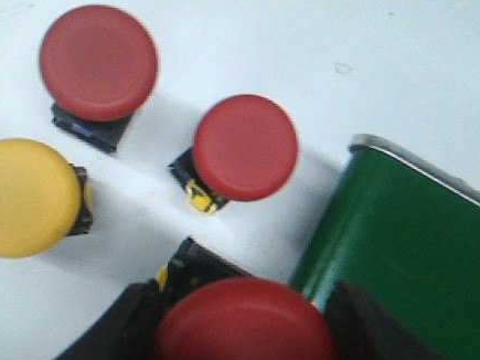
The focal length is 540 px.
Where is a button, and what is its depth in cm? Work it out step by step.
Position in the image: (96, 55)
Opposite edges: (40, 63), (157, 63)
Size in the image = 157 - 40 = 117 px
Actual size ≈ 3.7 cm
Distance from the camera = focal length * actual size / size in the image = 540 * 3.7 / 117 = 17.1 cm
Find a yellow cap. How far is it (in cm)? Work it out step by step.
Position in the image: (16, 191)
Opposite edges: (16, 139), (16, 256)
Size in the image = 256 - 139 = 117 px
Actual size ≈ 3.7 cm
Distance from the camera = focal length * actual size / size in the image = 540 * 3.7 / 117 = 17.1 cm
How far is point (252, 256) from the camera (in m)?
0.26
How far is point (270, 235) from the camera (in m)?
0.27
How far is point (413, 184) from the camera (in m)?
0.21
